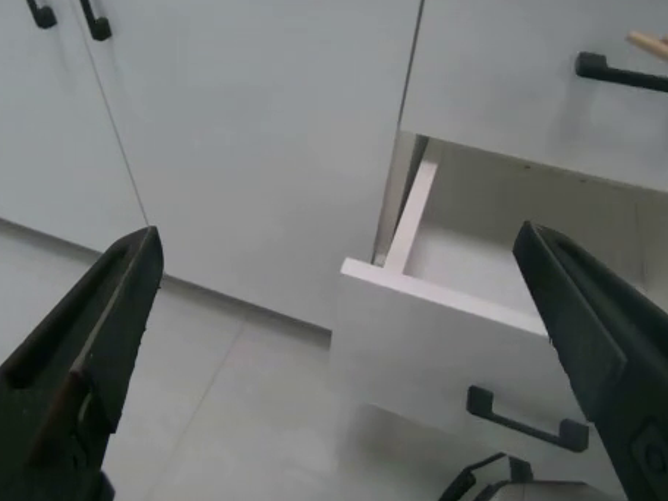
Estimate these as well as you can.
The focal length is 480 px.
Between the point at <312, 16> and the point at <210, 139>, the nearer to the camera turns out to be the point at <312, 16>.
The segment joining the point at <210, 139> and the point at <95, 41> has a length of 165 mm.
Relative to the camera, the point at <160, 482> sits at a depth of 714 mm.
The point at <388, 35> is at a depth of 433 mm.
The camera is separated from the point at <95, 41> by 535 mm.
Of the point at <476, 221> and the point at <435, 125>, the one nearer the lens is the point at <435, 125>.
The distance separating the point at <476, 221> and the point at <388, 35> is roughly 304 mm.
